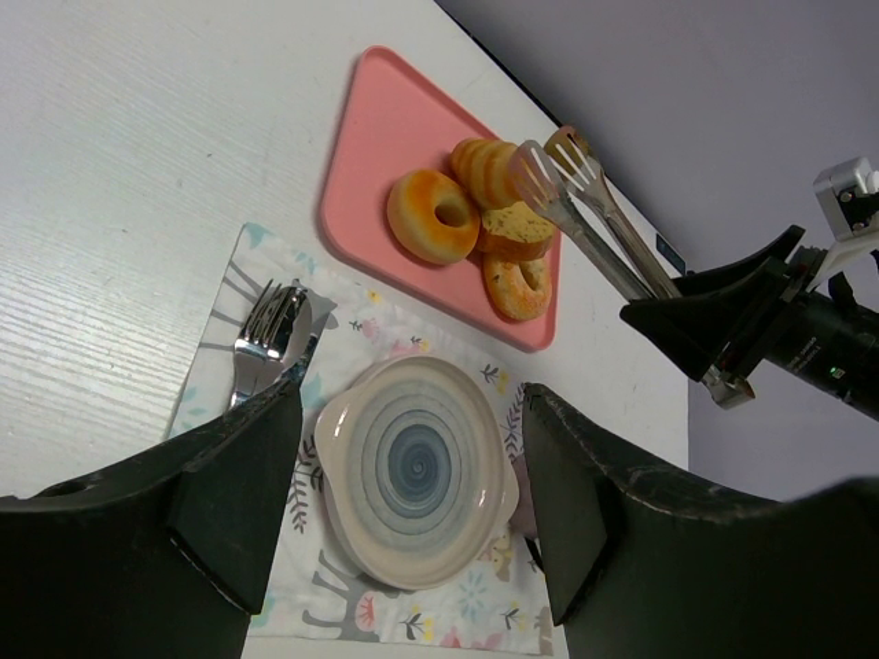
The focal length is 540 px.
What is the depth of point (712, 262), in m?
0.919
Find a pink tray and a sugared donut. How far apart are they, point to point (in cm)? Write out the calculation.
Pink tray: at (401, 124), depth ~ 51.7 cm
Sugared donut: at (434, 220), depth ~ 47.1 cm
Gap across the image ~ 10.7 cm
Depth gap = 51.7 - 47.1 = 4.6 cm
Total distance = sqrt(gap across the image**2 + depth gap**2) = sqrt(10.7**2 + 4.6**2) = 11.6 cm
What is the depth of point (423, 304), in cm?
49.7
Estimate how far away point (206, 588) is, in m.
0.086
